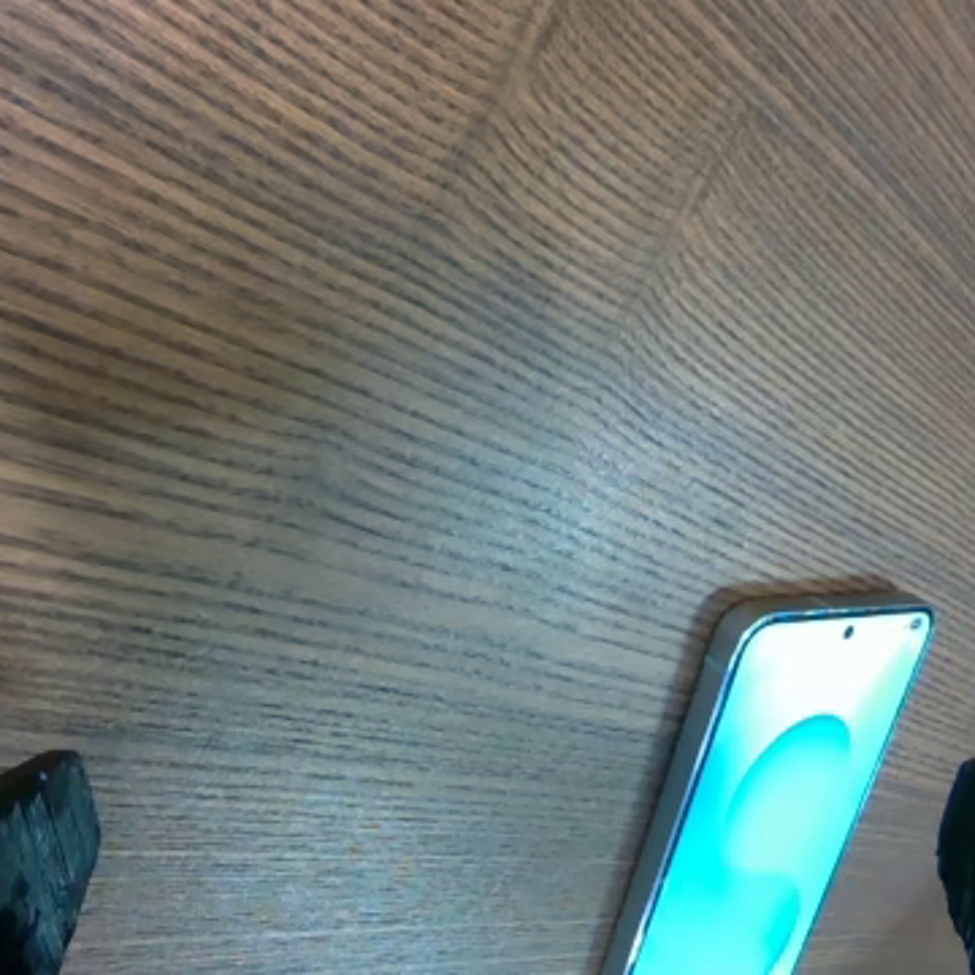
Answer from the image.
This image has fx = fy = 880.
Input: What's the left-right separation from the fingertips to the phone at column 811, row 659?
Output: About 0.059 meters right, I think.
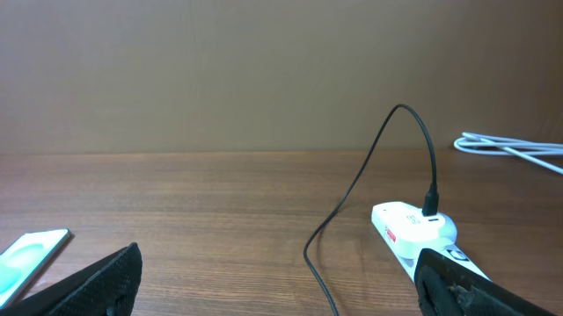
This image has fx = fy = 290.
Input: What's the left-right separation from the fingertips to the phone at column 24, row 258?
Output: About 0.326 meters left, I think.
